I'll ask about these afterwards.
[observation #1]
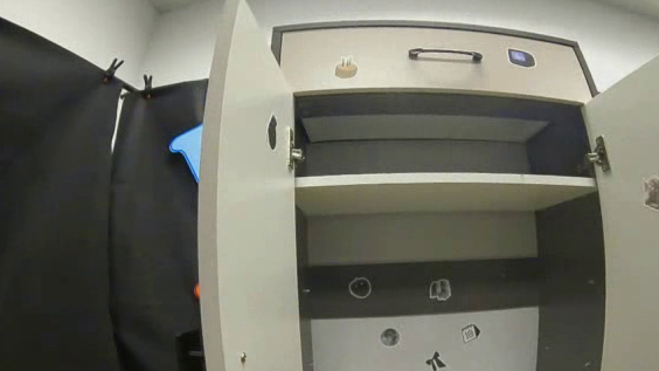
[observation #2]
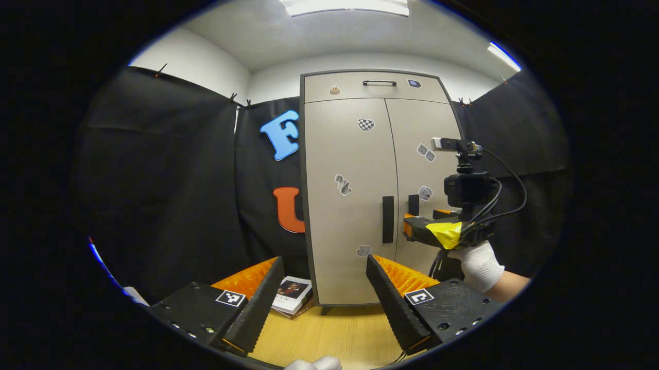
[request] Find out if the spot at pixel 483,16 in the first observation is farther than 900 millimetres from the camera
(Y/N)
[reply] Y
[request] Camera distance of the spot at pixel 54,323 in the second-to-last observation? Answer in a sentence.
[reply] The estimated depth of the spot at pixel 54,323 in the second-to-last observation from the camera is 595 millimetres.
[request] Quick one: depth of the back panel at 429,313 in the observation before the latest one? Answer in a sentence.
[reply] The estimated depth of the back panel at 429,313 in the observation before the latest one from the camera is 643 millimetres.
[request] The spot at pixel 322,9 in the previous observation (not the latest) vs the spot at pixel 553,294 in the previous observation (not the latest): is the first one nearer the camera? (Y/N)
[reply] N
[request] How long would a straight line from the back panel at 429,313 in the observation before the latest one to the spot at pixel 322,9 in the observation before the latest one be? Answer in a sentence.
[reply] The straight-line distance between the back panel at 429,313 in the observation before the latest one and the spot at pixel 322,9 in the observation before the latest one is 1278 millimetres.
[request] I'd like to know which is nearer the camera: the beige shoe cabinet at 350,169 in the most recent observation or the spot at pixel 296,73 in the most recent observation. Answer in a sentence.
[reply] In the comparison between the beige shoe cabinet at 350,169 in the most recent observation and the spot at pixel 296,73 in the most recent observation, the closer to the camera is the beige shoe cabinet at 350,169 in the most recent observation.
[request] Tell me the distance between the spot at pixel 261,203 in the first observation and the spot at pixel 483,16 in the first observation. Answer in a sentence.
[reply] The segment joining the spot at pixel 261,203 in the first observation and the spot at pixel 483,16 in the first observation has a length of 1412 millimetres.
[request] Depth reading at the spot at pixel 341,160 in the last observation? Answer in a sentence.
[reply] The scene depth at the spot at pixel 341,160 in the last observation is 370 millimetres.
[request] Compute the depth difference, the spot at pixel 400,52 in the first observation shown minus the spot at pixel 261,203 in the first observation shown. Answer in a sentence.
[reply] Compared with the spot at pixel 261,203 in the first observation shown, the spot at pixel 400,52 in the first observation shown is farther from the lens by 190 millimetres.
